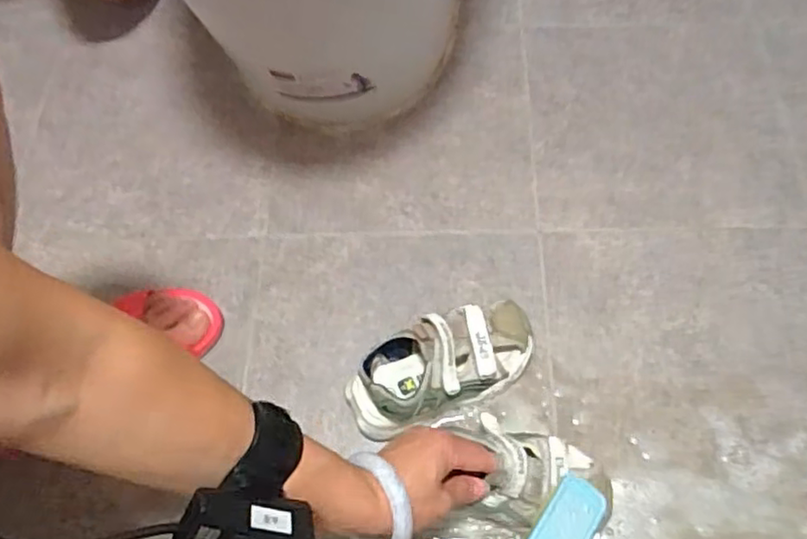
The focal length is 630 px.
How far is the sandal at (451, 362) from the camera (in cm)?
59.3
